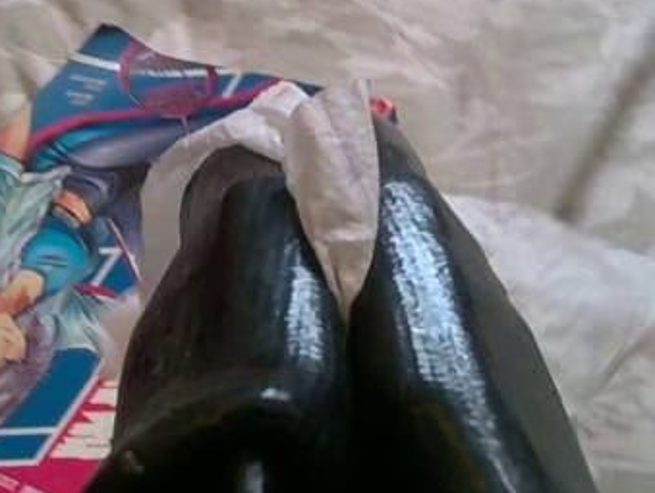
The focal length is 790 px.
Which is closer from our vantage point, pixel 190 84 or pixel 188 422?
pixel 188 422

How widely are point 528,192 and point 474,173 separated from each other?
0.077 ft

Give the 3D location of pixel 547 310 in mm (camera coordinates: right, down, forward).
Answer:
(75, 21, 277)

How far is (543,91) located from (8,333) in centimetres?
25.5

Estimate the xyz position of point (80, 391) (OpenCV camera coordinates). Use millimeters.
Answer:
(-77, 45, 242)

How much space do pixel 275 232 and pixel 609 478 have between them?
210 mm

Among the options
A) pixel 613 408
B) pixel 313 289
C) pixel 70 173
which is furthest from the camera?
pixel 70 173

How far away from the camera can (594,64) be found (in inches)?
14.96

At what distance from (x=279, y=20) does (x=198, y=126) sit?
10.7 centimetres

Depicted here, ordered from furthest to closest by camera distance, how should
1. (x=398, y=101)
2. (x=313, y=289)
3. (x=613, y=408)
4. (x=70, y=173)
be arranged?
1. (x=398, y=101)
2. (x=70, y=173)
3. (x=613, y=408)
4. (x=313, y=289)

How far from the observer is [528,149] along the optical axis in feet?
1.11

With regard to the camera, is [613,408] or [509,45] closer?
[613,408]

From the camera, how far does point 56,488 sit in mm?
222

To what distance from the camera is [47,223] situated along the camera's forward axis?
287 millimetres

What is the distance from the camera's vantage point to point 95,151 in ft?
1.03

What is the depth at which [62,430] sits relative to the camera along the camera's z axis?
0.23 meters

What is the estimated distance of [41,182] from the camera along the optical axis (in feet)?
0.99

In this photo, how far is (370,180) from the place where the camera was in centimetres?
6.6

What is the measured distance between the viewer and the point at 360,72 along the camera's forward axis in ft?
1.23

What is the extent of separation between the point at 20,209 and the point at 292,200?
255 millimetres

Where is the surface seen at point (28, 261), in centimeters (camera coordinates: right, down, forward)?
(-10.8, 0.6, 27.5)

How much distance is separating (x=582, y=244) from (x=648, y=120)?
0.290ft
